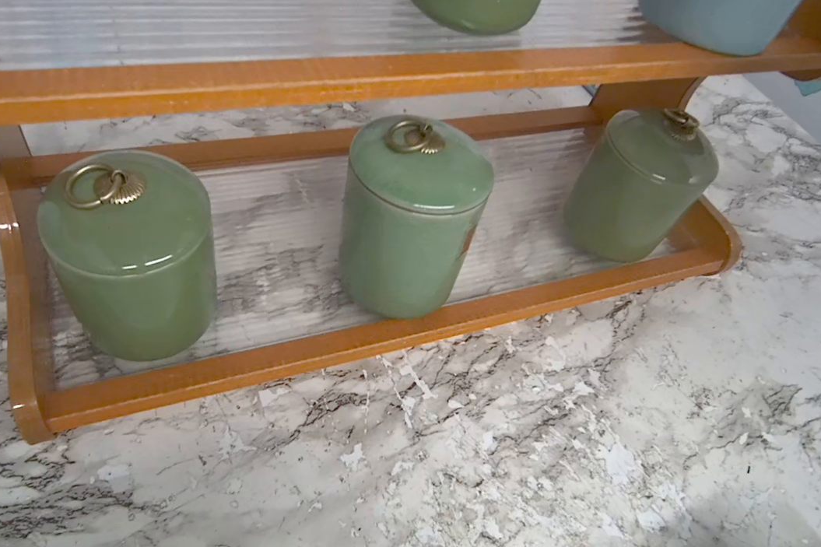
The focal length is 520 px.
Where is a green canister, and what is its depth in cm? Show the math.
Position in the image: (421, 175)
Edges: (345, 192), (470, 242)
Size in the image = √((470 − 345)² + (242 − 192)²) = 135 px
Actual size ≈ 7.2 cm
Depth = focal length × actual size ÷ size in the image = 520 × 7.2 ÷ 135 = 27.7 cm
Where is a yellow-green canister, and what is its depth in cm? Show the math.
Position in the image: (654, 163)
Edges: (593, 150), (681, 216)
Size in the image = √((681 − 593)² + (216 − 150)²) = 110 px
Actual size ≈ 7.1 cm
Depth = focal length × actual size ÷ size in the image = 520 × 7.1 ÷ 110 = 33.6 cm
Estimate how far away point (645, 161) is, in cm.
33.2
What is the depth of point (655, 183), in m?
0.332
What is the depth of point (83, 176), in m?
0.235
